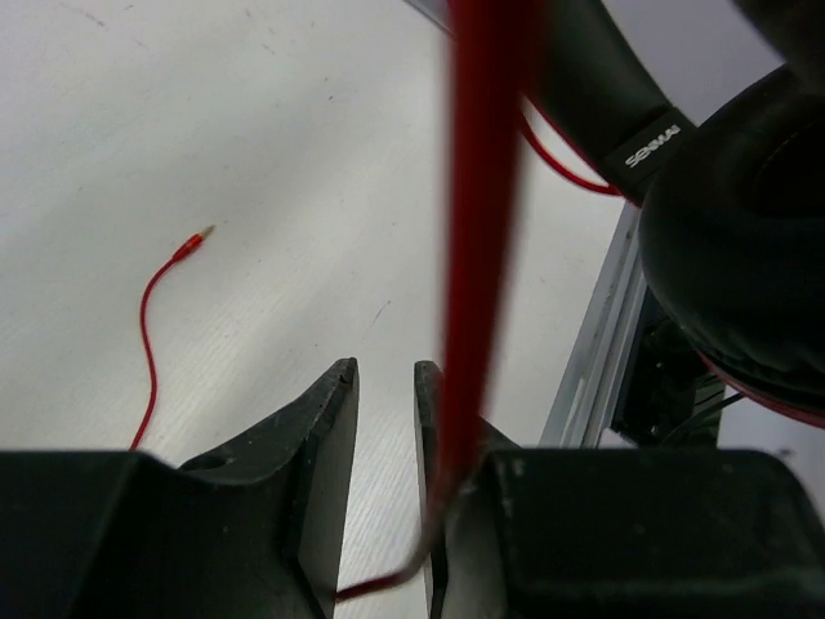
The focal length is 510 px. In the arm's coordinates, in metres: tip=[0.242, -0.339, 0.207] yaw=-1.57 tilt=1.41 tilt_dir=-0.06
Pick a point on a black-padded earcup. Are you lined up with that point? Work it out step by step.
Black-padded earcup: at (748, 258)
Where the gripper would land if it went straight down: (276, 484)
Offset right in the image ≈ 0.021 m
Offset up in the image ≈ -0.016 m, ignoring height (the point only appears above the landing spot because of the viewpoint)
Image right, in the arm's axes = (cos(yaw), sin(yaw)) = (cos(-1.57), sin(-1.57)) = (0.001, -1.000)
Image up, in the arm's axes = (-sin(yaw), cos(yaw)) = (1.000, 0.001)
Move = offset right * image right + offset up * image up = 0.021 * (0.001, -1.000) + (-0.016) * (1.000, 0.001) = (-0.016, -0.021) m
Target = tip + move = (0.242, -0.339) + (-0.016, -0.021) = (0.226, -0.360) m
Length of the move = sqrt((-0.016)^2 + (-0.021)^2) = 0.026 m
Lined up (within 0.02 m)? 0.026 >= 0.02, so no
